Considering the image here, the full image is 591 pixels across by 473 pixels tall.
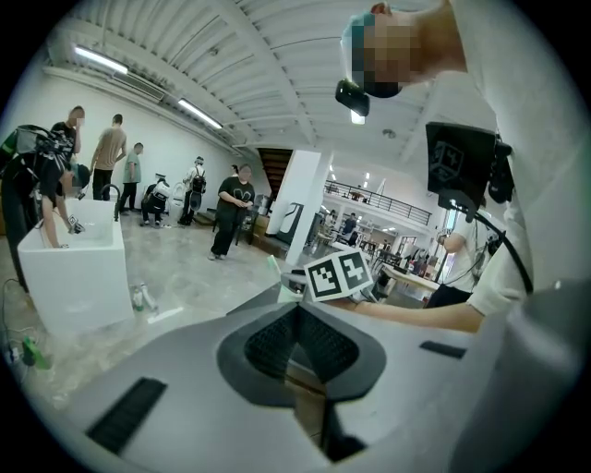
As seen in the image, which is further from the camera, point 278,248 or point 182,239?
point 278,248

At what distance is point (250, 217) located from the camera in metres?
3.045

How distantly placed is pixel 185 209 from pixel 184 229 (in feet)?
1.849

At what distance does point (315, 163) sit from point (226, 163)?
2.648 m

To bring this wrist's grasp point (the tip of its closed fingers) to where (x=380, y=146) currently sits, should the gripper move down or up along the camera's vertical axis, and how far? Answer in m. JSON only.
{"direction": "up", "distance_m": 1.591}

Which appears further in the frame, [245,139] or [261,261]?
[245,139]

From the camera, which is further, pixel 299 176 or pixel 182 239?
pixel 299 176

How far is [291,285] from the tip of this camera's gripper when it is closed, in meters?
0.181

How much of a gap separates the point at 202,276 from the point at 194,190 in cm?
220.2

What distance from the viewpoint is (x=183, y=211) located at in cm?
267.6

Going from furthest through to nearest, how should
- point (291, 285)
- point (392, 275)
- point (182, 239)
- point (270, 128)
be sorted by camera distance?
point (270, 128) > point (182, 239) > point (392, 275) > point (291, 285)

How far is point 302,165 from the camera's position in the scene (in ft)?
9.598

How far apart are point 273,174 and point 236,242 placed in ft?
7.469

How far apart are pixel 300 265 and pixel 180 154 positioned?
385.8cm

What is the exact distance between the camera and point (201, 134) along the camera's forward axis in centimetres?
261.0

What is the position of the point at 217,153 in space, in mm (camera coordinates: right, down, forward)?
(-2209, -2295, 3277)

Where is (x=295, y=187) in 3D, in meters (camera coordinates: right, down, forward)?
(-0.010, -1.095, 3.042)

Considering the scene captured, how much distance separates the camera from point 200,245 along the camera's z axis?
2111 millimetres

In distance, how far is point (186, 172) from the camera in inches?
111.33

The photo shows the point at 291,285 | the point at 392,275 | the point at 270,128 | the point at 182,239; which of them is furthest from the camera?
the point at 270,128

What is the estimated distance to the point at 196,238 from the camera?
89.10 inches

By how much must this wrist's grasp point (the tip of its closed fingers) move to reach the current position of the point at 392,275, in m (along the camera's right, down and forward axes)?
(1.276, 0.482, 1.497)

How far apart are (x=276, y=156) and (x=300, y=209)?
1621 mm

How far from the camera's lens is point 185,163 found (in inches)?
106.43

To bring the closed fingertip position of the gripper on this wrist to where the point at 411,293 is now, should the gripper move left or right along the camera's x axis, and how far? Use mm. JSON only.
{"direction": "right", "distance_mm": 2924}

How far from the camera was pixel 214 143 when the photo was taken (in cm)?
306.9

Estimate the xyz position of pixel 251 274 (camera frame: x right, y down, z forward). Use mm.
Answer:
(-629, 552, 1872)
